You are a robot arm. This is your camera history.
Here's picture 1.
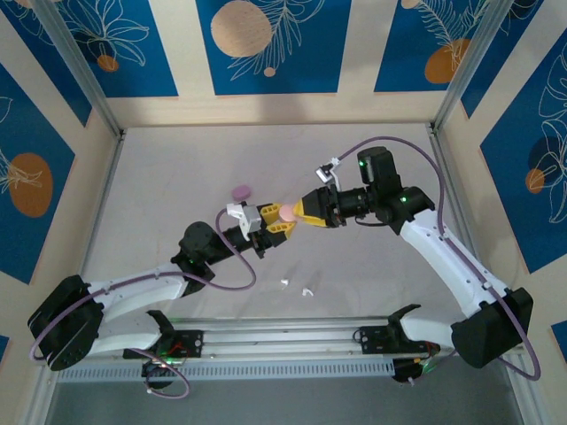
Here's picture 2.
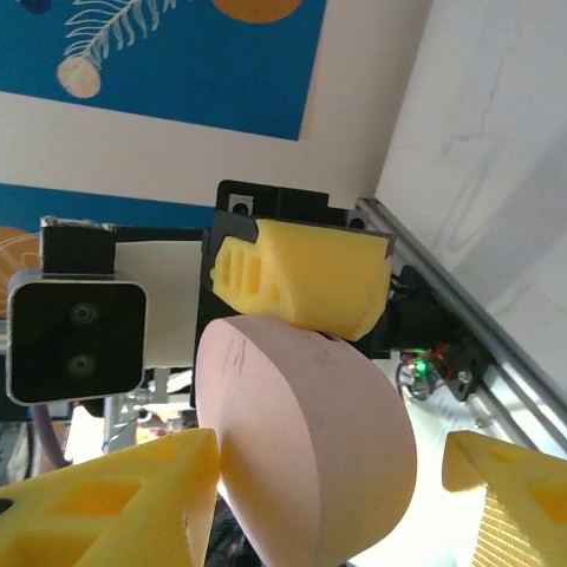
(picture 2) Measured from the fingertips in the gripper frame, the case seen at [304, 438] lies 0.005 m to the left, 0.015 m up and 0.012 m back.
